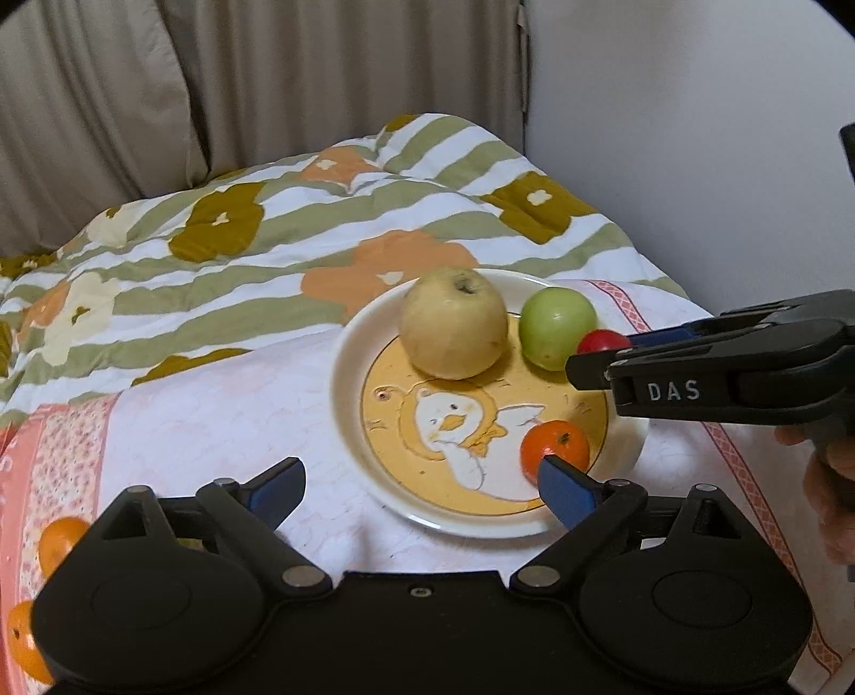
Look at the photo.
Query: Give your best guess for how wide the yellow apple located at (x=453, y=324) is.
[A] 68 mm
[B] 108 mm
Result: A
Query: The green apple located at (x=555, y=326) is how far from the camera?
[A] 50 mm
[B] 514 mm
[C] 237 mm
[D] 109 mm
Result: C
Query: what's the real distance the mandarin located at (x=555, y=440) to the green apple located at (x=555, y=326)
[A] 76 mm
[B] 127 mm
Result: A
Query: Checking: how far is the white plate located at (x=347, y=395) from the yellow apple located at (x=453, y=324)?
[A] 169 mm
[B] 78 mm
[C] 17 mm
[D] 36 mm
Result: B
